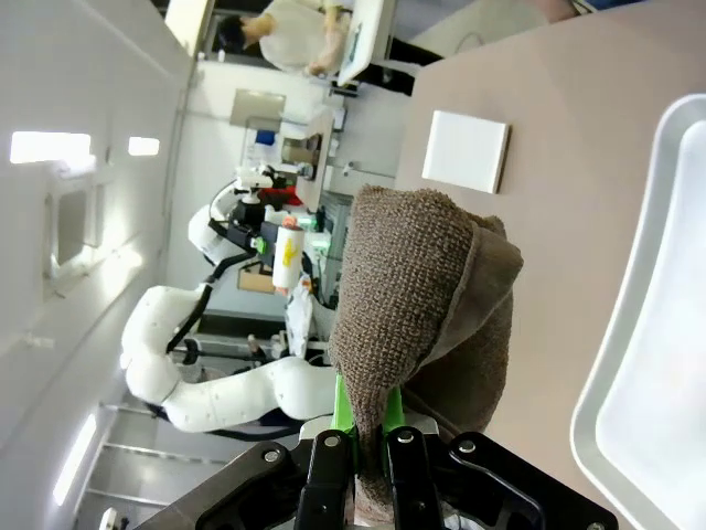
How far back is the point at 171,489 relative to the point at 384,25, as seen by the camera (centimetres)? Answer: 147 centimetres
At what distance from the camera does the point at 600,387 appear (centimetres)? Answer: 32 centimetres
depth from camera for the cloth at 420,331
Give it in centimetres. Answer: 11 centimetres
